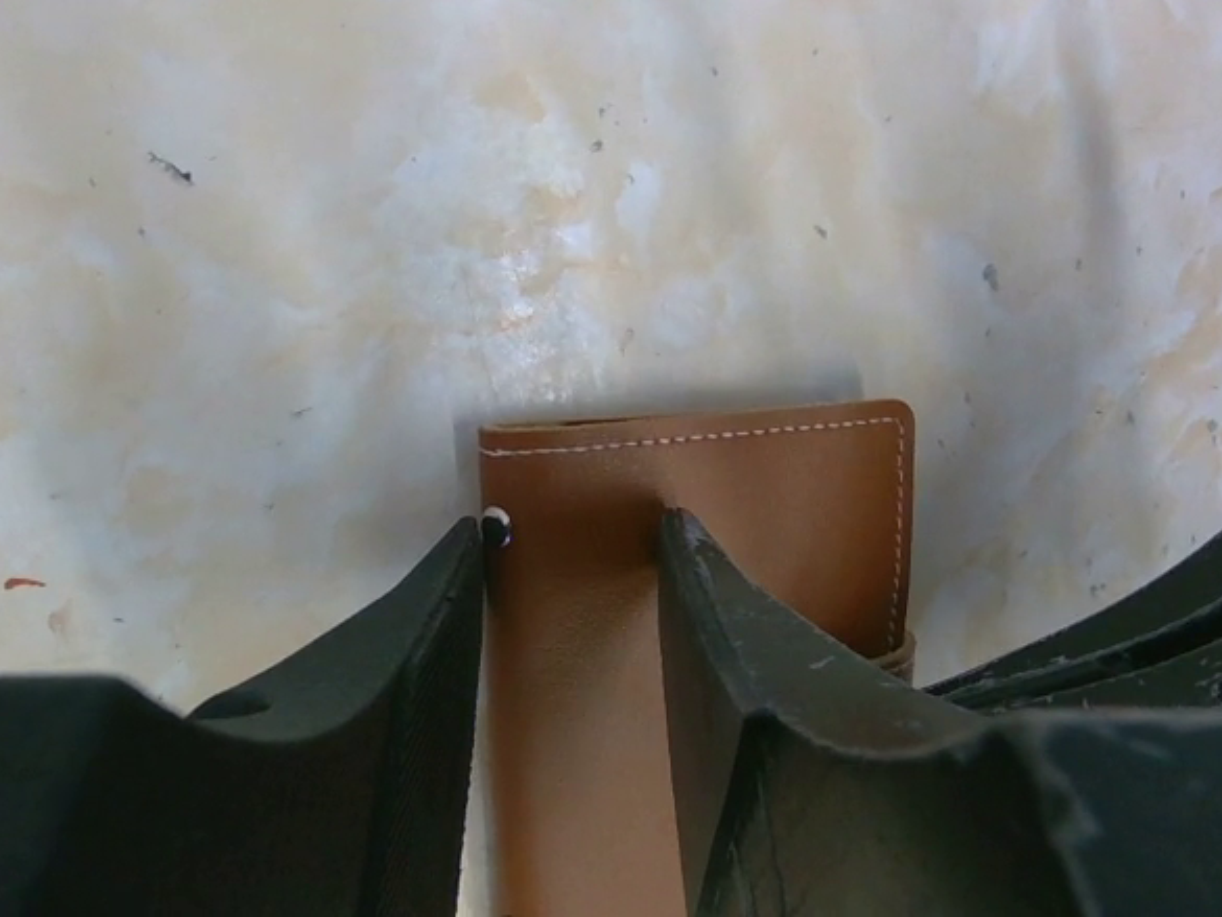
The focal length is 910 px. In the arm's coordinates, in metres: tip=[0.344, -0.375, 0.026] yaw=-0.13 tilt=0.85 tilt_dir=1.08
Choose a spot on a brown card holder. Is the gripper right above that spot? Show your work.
Brown card holder: pixel (790, 477)
Where the gripper would land: (572, 531)
Gap right in the picture ≈ 0.042 m
Gap up in the picture ≈ 0.008 m
Picture right, in the arm's axes = (cos(yaw), sin(yaw)) = (cos(-0.13), sin(-0.13)) = (0.992, -0.130)
Picture up, in the arm's axes = (-sin(yaw), cos(yaw)) = (0.130, 0.992)
Move = gap right × picture right + gap up × picture up = 0.042 × (0.992, -0.130) + 0.008 × (0.130, 0.992) = (0.043, 0.002) m
Target = tip + move = (0.344, -0.375) + (0.043, 0.002) = (0.387, -0.373) m
Length of the move = √(0.043² + 0.002²) = 0.043 m
Lined up (within 0.02 m)? 0.043 ≥ 0.02, so no
